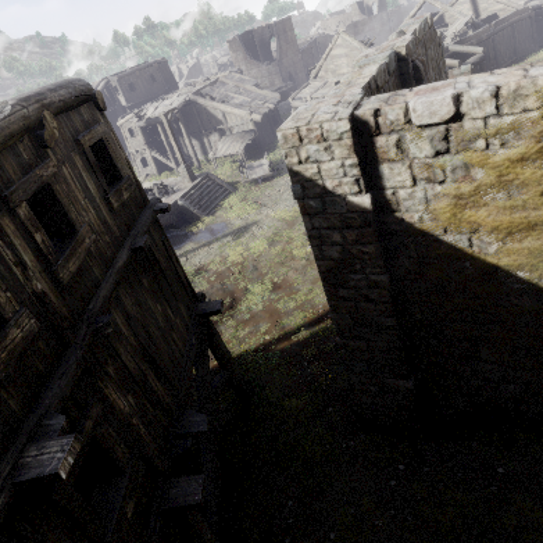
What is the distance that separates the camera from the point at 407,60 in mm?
10611

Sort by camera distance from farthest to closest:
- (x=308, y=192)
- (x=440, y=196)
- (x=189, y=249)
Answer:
(x=189, y=249) → (x=308, y=192) → (x=440, y=196)

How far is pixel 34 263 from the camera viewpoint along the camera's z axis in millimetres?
5415

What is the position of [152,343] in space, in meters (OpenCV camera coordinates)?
(-2.16, 1.29, 7.94)

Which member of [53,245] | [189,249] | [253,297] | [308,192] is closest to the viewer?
[53,245]

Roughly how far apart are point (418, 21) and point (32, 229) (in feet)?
43.6

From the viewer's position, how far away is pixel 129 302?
24.6 ft

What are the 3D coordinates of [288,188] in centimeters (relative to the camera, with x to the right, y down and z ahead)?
(95, -507, 2675)

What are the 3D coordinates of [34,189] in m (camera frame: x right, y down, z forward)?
(-3.20, -1.10, 5.63)

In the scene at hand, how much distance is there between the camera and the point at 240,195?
91.4ft

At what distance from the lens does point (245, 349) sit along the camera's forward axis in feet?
52.0

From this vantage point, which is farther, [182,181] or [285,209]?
[182,181]

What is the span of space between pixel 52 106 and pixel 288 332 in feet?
36.8

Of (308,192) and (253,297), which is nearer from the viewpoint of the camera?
(308,192)

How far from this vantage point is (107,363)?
252 inches

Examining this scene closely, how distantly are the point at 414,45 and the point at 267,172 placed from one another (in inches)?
698

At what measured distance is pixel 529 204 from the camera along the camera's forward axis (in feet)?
22.7

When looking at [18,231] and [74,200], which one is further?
[74,200]

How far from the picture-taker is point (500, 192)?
696 cm

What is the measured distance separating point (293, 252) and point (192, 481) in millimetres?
13933

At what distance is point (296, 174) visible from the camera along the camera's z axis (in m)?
7.88

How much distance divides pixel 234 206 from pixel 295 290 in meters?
9.13

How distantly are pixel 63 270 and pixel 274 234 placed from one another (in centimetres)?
1671
